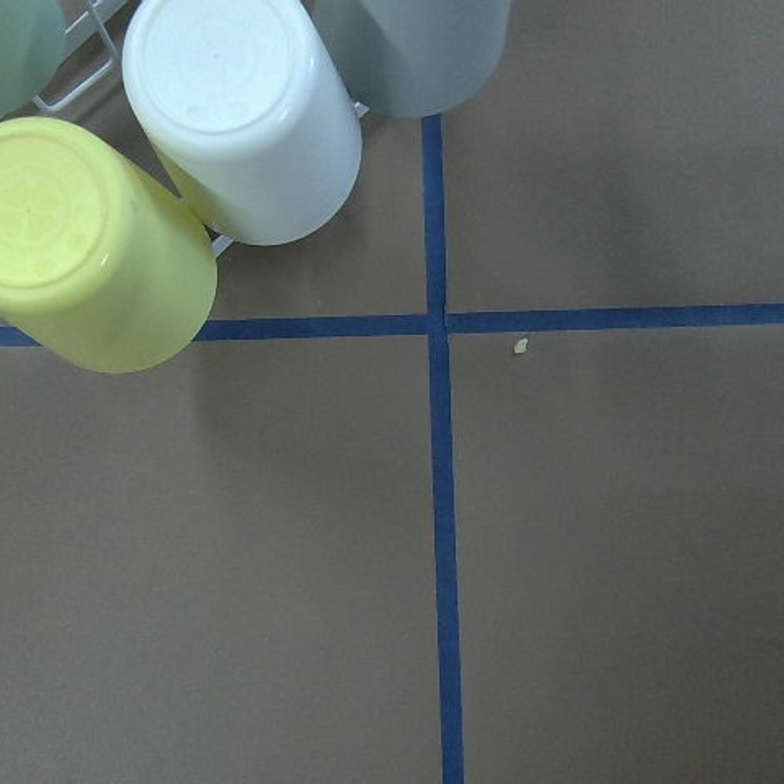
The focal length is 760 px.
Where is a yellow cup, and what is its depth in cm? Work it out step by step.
Position in the image: (56, 232)
Endpoints: (16, 324), (135, 166)
Apparent size = √((135 − 16)² + (324 − 166)²) = 198 px
Physical size ≈ 5.7 cm
Depth = focal length × physical size / apparent size = 760 × 5.7 / 198 = 21.9 cm
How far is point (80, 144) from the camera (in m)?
0.21
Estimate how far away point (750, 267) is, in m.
0.36
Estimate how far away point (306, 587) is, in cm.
35.5
